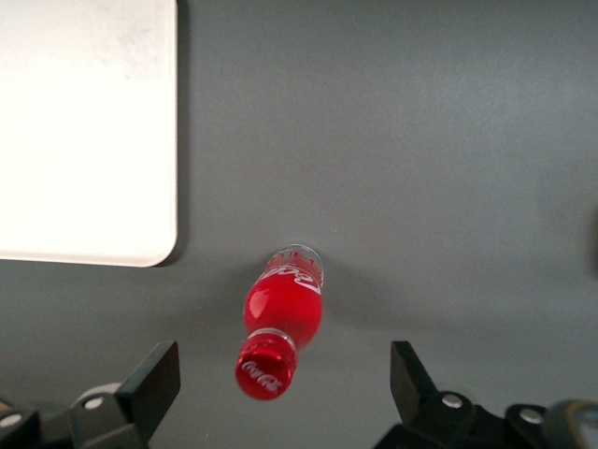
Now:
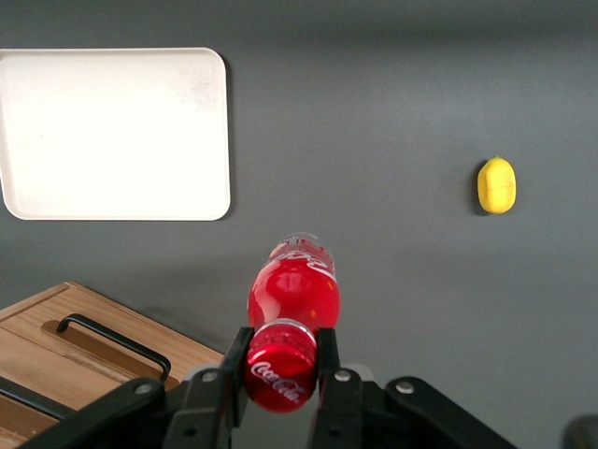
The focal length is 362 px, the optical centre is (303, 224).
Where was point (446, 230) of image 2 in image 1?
[549, 305]
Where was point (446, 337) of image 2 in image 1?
out of view
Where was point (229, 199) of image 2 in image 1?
[175, 232]
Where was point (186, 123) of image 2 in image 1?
[107, 98]
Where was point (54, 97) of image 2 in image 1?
out of view
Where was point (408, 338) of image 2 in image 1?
out of view
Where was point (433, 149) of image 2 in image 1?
[536, 162]
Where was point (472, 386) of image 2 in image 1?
out of view
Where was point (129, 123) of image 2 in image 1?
[10, 92]
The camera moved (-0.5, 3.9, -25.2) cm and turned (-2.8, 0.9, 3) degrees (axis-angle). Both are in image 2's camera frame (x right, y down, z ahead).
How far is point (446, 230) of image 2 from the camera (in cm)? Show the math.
Match in image 1: (549, 305)
Lens distortion: small
Without the rotation = (549, 305) rotated by (2.8, -0.9, -3) degrees = (542, 273)
Disparity in x = 542 - 446 = 96 px
Pixels from centre = 542 - 303 = 239 px
Depth = (focal length × move right - pixels from centre × move ahead) / disparity = (362 × (-0.5) - 239 × (-25.2)) / 96 = (-181 - (-6022.8)) / 96 = 5841.8 / 96 = 60.9 cm
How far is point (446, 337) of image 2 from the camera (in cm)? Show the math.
Match in image 1: out of view, so can't triangulate
Depth ≈ 63.2 cm
